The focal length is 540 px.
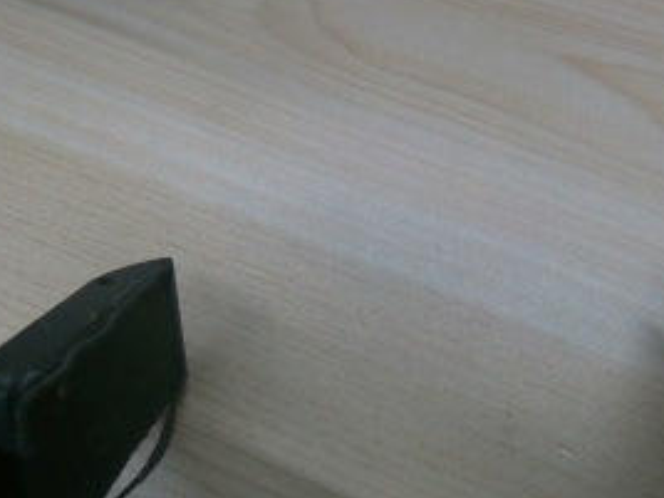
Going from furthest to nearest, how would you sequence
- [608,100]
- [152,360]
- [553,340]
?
[608,100], [553,340], [152,360]

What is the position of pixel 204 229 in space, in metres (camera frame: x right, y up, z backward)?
(-0.026, 0.004, -0.115)

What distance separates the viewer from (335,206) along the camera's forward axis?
11.4 centimetres

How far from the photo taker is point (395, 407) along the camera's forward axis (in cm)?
9.5

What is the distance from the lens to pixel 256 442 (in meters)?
0.095

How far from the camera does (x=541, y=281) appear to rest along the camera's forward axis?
0.102 m

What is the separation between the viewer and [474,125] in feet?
0.395

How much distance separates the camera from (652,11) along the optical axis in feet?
0.433

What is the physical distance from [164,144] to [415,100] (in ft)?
0.190

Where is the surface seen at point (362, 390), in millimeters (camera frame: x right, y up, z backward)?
(6, -25, -97)

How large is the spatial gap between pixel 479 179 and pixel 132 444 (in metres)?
0.081

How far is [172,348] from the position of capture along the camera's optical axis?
8.3 cm

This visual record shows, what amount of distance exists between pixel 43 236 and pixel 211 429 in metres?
0.055

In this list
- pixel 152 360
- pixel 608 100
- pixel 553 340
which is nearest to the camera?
pixel 152 360

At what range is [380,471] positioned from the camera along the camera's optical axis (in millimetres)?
90

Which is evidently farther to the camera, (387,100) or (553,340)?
(387,100)

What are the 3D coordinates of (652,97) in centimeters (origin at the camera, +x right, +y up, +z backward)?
(7.6, 3.6, -11.9)

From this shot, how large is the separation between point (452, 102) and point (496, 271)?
44 millimetres

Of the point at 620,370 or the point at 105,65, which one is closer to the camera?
the point at 620,370

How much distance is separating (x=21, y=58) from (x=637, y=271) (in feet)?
0.501

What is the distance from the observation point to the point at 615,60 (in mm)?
125

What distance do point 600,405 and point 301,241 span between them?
64 millimetres

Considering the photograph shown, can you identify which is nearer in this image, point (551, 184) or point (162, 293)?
point (162, 293)
